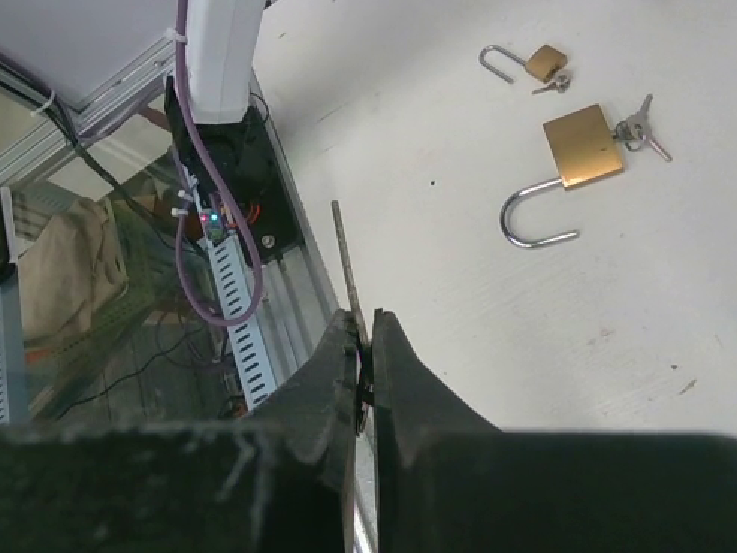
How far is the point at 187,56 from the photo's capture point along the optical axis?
47.9cm

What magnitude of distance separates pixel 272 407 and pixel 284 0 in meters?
0.741

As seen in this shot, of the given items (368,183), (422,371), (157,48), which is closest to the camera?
(422,371)

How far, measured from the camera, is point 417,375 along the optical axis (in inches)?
3.89

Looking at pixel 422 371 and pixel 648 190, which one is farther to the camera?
pixel 648 190

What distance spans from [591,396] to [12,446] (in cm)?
46.7

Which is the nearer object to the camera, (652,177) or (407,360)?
(407,360)

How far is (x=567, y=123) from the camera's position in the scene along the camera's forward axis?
19.74 inches

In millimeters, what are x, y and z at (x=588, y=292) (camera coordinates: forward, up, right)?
(472, -13, 179)

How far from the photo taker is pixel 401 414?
0.268 ft

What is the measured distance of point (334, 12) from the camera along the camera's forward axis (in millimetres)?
679

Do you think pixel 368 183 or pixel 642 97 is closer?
pixel 642 97

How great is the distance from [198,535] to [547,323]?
0.475 m

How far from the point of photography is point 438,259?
1.759 ft

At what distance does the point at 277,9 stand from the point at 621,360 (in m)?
0.578

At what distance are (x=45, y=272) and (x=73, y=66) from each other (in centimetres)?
40.0

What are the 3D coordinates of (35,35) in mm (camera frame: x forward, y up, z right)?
(738, 313, -432)

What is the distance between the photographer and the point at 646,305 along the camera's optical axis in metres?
0.451

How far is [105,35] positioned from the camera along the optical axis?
77.4cm

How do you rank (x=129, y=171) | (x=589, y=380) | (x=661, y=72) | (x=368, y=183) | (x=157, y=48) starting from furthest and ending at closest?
1. (x=129, y=171)
2. (x=157, y=48)
3. (x=368, y=183)
4. (x=661, y=72)
5. (x=589, y=380)

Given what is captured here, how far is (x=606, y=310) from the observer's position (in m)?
0.463

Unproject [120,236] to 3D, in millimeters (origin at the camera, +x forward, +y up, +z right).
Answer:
(1016, 70, -434)

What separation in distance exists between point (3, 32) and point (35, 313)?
48.0 cm
